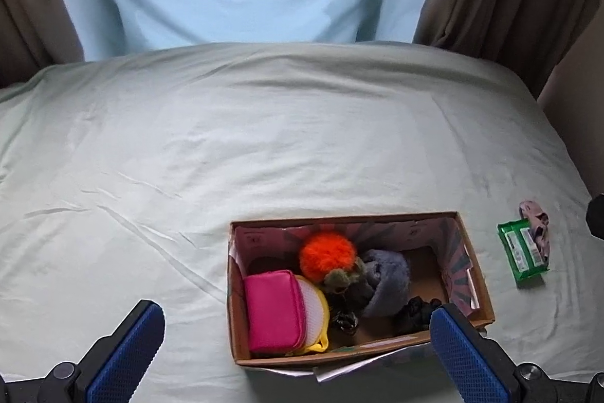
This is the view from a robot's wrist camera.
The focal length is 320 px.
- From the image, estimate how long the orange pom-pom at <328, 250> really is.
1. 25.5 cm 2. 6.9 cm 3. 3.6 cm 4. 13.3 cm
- 2
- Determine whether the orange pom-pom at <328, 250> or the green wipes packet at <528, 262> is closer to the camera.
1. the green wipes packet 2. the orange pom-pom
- 2
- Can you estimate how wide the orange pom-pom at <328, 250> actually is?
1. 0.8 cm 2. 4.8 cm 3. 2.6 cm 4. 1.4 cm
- 2
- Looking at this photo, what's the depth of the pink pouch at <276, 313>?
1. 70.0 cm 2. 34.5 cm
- 2
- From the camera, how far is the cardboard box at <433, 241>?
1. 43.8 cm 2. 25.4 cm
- 1
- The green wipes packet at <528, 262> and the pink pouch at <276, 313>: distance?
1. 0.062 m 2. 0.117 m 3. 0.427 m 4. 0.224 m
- 3
